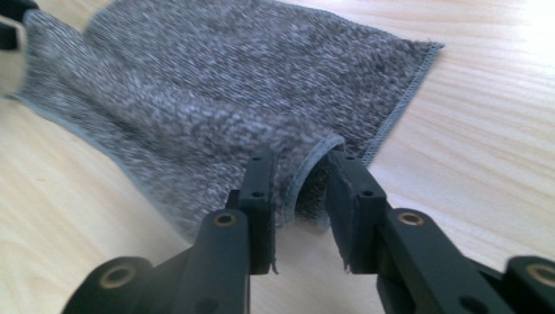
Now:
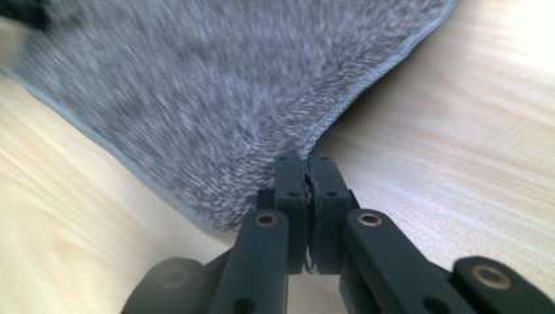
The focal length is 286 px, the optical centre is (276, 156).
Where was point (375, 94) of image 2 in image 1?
hidden
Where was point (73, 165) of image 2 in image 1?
[51, 200]
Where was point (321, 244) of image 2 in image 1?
on the gripper
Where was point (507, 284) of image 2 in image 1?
on the gripper
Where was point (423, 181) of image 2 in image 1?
hidden
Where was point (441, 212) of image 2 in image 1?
hidden
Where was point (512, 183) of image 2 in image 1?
hidden
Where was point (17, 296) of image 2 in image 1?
out of view
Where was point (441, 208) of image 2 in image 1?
hidden
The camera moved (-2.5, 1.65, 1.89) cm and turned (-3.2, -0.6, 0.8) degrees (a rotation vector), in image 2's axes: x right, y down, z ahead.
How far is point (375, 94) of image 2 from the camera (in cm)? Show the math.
In image 1: hidden, so can't triangulate
Depth ~ 15.9 cm
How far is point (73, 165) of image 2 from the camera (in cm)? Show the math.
In image 1: (51, 200)
Lens distortion: small
With the camera's turn undone = (51, 200) rotated by (3.2, 0.6, -0.8) degrees = (58, 187)
Parallax in y = 187 - 165 = 22 px
Pixels from centre = 187 - 156 = 31 px
Depth = (focal length * move down - pixels from centre * move ahead) / parallax = (286 * 1.65 - 31 * 1.89) / 22 = (471.9 - 58.59) / 22 = 413.31 / 22 = 18.8 cm
